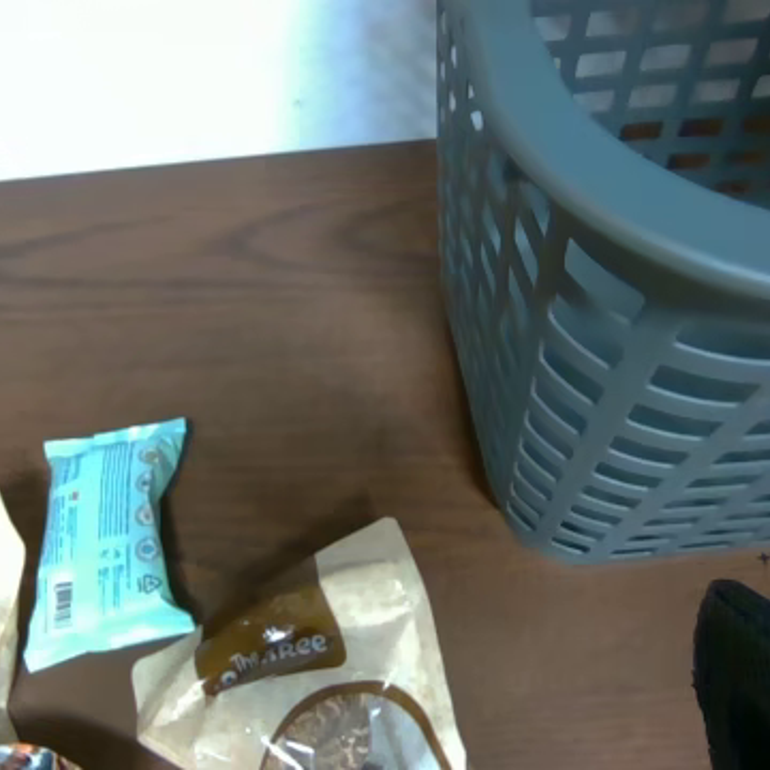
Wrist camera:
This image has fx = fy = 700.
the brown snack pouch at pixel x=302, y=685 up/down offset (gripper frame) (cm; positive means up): -18
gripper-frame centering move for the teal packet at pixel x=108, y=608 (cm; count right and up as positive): (-10, -18)
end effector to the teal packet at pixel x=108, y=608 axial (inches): 7
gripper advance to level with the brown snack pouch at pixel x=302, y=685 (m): 0.14
